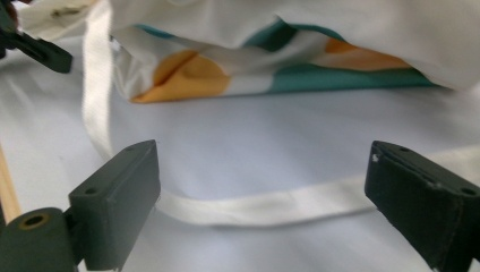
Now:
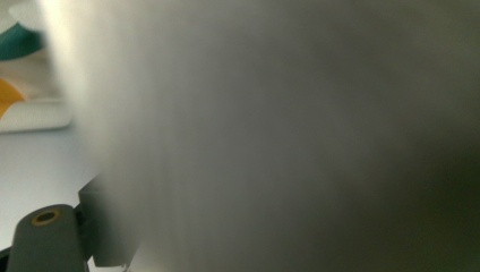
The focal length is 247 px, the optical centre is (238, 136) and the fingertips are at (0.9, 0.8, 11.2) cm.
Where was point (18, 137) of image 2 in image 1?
[229, 101]
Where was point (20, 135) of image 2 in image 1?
[230, 100]
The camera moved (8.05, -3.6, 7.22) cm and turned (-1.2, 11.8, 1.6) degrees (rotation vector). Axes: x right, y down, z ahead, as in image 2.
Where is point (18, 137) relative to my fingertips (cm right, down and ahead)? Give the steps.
Same point in image 1: (229, 101)
Lens distortion: small
With the camera's turn undone = (229, 101) rotated by (1.2, -11.8, -1.6) degrees = (176, 96)
Parallax in x = 176 - 18 = 158 px
Pixels from centre = 176 - 238 = -62 px
Depth = (focal length × move right - pixels from centre × move ahead) / parallax = (247 × 8.05 - (-62) × 7.22) / 158 = (1988.35 - (-447.64)) / 158 = 2435.99 / 158 = 15.4 cm
Right of the camera ≈ -13.9 cm
Down from the camera ≈ 0.1 cm
Offset = (right, down, depth) - fingertips = (-13.9, 0.1, 15.4) - (0.9, 0.8, 11.2) = (-14.8, -0.7, 4.2) cm
Between the fingers? no
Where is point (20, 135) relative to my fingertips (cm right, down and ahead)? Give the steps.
Same point in image 1: (230, 100)
Lens distortion: small
With the camera's turn undone = (230, 100) rotated by (1.2, -11.8, -1.6) degrees = (177, 95)
Parallax in x = 177 - 20 = 157 px
Pixels from centre = 177 - 238 = -61 px
Depth = (focal length × move right - pixels from centre × move ahead) / parallax = (247 × 8.05 - (-61) × 7.22) / 157 = (1988.35 - (-440.42)) / 157 = 2428.77 / 157 = 15.5 cm
Right of the camera ≈ -13.9 cm
Down from the camera ≈ -0.1 cm
Offset = (right, down, depth) - fingertips = (-13.9, -0.1, 15.5) - (0.9, 0.8, 11.2) = (-14.8, -0.9, 4.3) cm
Between the fingers? no
